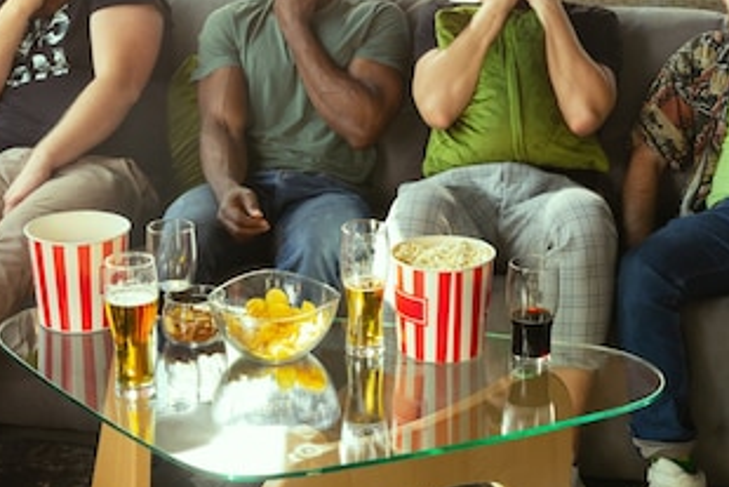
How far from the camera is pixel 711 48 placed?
9.95 feet

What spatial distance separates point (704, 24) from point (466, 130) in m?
0.58

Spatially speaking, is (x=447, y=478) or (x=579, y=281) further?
(x=579, y=281)

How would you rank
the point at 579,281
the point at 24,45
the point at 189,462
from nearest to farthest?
the point at 189,462, the point at 579,281, the point at 24,45

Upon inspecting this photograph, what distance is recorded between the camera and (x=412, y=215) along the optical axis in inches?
113

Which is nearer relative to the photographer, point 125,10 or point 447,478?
point 447,478

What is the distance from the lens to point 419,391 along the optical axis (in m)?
2.17

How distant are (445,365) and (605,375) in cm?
24

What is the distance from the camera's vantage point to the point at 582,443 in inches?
113

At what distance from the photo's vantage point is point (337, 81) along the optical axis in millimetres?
3136

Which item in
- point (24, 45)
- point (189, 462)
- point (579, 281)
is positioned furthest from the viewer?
point (24, 45)

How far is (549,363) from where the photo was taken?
226cm

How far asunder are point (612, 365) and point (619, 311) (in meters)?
0.51

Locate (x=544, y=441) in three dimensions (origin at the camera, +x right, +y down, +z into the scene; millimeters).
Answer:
(275, 301, 2350)

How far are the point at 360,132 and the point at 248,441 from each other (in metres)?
1.22

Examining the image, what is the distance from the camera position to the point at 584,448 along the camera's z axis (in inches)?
113

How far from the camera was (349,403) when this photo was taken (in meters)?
2.15

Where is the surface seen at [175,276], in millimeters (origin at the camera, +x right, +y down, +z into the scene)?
(-282, 49, 2324)

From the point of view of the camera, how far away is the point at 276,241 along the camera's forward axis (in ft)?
10.1

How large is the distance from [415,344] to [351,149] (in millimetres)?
1003

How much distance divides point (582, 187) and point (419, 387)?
36.4 inches

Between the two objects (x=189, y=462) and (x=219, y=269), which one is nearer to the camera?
(x=189, y=462)

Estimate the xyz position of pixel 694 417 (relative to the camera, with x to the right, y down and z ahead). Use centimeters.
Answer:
(60, 32, 280)
